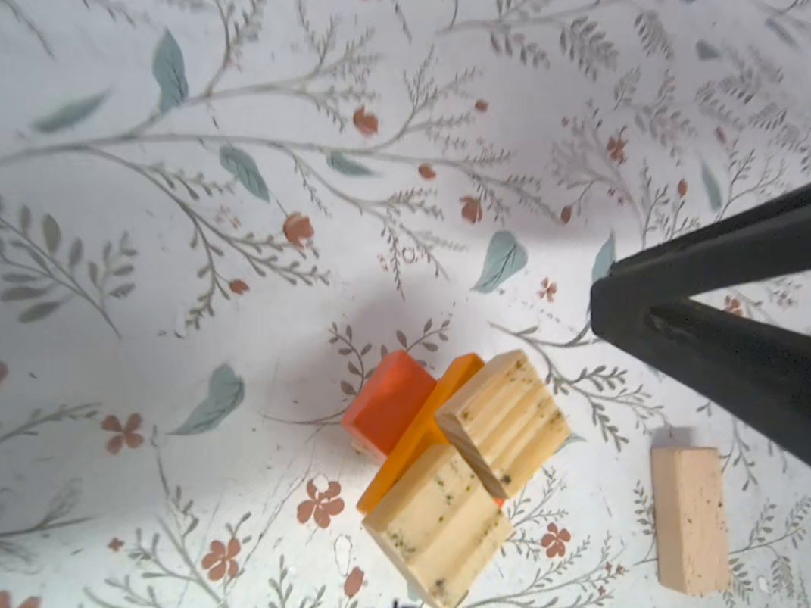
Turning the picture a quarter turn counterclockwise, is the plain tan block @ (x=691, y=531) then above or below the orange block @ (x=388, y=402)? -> above
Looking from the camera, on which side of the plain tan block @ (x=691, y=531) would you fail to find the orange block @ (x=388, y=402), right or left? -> right
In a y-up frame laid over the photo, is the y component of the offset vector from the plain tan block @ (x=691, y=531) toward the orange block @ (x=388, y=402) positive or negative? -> positive
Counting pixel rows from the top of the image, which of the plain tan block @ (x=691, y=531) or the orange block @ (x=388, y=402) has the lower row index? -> the orange block
